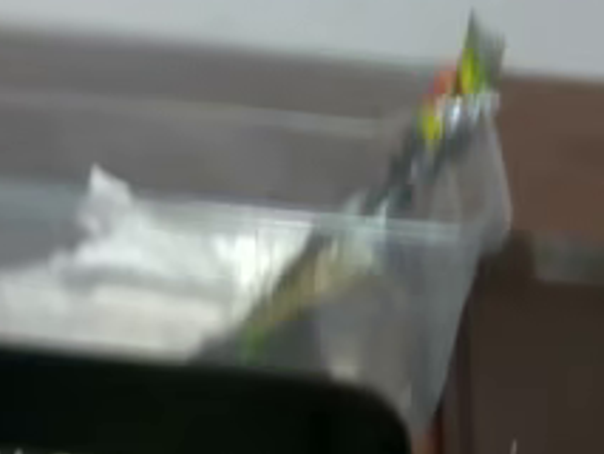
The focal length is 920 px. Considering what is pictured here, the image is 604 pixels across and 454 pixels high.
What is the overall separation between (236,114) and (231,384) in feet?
0.441

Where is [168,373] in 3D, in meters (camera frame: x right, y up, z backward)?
(-0.043, -0.046, -0.303)

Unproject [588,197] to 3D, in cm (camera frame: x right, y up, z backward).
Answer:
(15.4, 1.6, -49.2)

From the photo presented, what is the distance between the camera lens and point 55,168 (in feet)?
1.354

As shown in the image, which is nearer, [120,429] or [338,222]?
[338,222]

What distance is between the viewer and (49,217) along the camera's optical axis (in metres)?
0.276

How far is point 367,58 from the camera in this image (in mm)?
617

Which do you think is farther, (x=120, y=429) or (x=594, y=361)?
(x=594, y=361)

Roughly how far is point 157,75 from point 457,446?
19.2 cm

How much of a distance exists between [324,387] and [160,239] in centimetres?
7.1

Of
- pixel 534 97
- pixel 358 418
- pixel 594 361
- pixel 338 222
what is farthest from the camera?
pixel 534 97

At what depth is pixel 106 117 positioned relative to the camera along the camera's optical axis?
0.399m

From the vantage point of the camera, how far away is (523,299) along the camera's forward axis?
40.6 cm

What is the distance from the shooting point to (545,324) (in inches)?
15.45

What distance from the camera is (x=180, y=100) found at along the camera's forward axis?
39.4 cm

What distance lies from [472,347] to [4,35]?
233mm

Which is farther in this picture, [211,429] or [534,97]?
[534,97]

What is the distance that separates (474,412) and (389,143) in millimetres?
118

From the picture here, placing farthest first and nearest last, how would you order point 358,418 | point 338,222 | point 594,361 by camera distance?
point 594,361 > point 358,418 > point 338,222

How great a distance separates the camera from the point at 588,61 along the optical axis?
612mm

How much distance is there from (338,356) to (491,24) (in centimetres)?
36.2

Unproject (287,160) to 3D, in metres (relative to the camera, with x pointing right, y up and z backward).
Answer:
(-0.006, 0.030, -0.403)

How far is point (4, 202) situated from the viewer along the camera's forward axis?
274 millimetres
